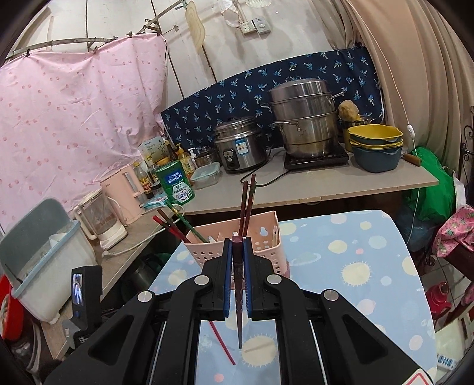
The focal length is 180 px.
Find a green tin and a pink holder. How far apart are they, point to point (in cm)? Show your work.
Green tin: pixel (175, 183), depth: about 76.3 cm
Pink holder: pixel (260, 225), depth: about 36.3 cm
Gap in the image plane: about 33.9 cm
Depth gap = 76.3 - 36.3 = 40.0 cm
Straight-line distance = sqrt(gap in the image plane^2 + depth gap^2) = sqrt(33.9^2 + 40.0^2) = 52.4 cm
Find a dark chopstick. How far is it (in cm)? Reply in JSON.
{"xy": [246, 183], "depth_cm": 34.2}
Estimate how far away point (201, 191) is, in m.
0.892
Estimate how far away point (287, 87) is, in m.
0.589
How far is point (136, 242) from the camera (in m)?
0.574
